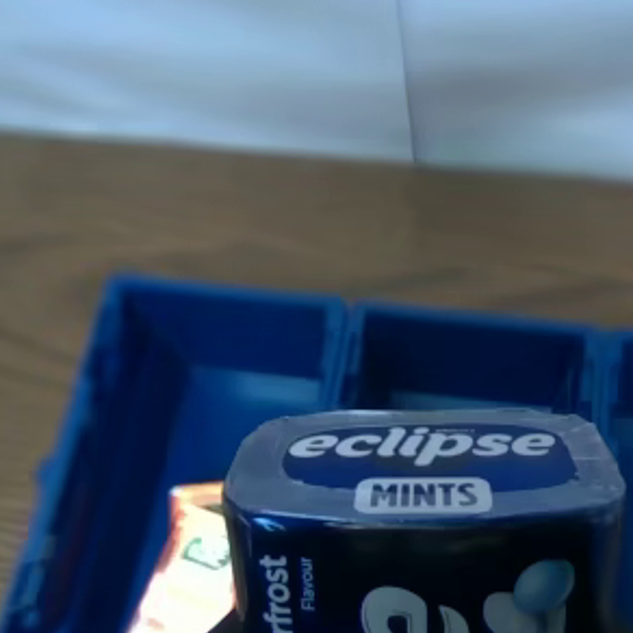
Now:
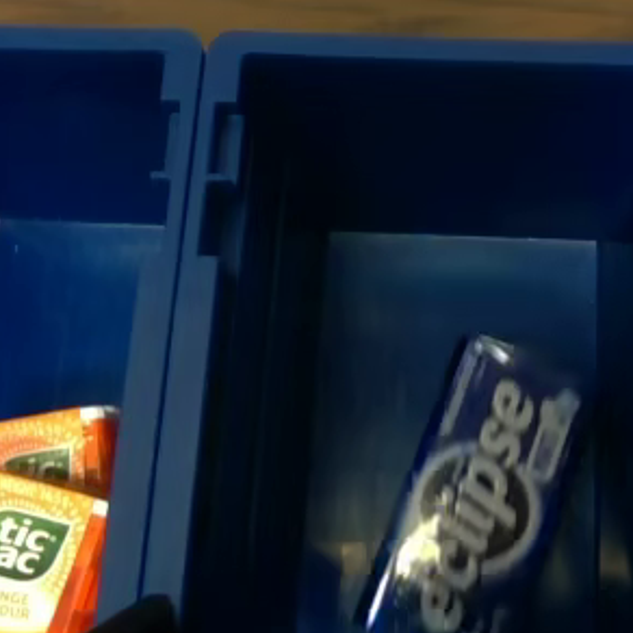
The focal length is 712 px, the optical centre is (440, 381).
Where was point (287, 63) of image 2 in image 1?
[387, 316]
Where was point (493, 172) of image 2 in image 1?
[487, 368]
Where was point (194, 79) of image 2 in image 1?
[340, 321]
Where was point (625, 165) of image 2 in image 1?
[558, 371]
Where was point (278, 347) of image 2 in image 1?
hidden
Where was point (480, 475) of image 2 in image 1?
hidden
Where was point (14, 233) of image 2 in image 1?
[203, 375]
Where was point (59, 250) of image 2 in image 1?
[229, 386]
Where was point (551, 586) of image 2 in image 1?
hidden
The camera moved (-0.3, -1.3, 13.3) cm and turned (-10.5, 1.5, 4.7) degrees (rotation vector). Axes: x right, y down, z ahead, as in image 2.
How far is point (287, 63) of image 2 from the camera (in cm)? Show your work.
Same point in image 1: (387, 316)
Lens distortion: small
With the camera's turn undone = (387, 316) rotated by (10.5, -1.5, -4.7) degrees = (355, 186)
Disparity in y = 186 - 63 = 123 px
Pixels from centre = 186 - 381 = -195 px
Depth = (focal length * move down - pixels from centre * move ahead) / disparity = (712 * (-1.3) - (-195) * 13.3) / 123 = (-925.6 - (-2593.5)) / 123 = 1667.9 / 123 = 13.6 cm
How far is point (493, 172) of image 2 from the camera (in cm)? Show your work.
Same point in image 1: (487, 368)
Lens distortion: small
With the camera's turn undone = (487, 368) rotated by (10.5, -1.5, -4.7) degrees = (462, 233)
Disparity in y = 233 - 172 = 61 px
Pixels from centre = 233 - 381 = -148 px
Depth = (focal length * move down - pixels from centre * move ahead) / disparity = (712 * (-1.3) - (-148) * 13.3) / 61 = (-925.6 - (-1968.4)) / 61 = 1042.8 / 61 = 17.1 cm
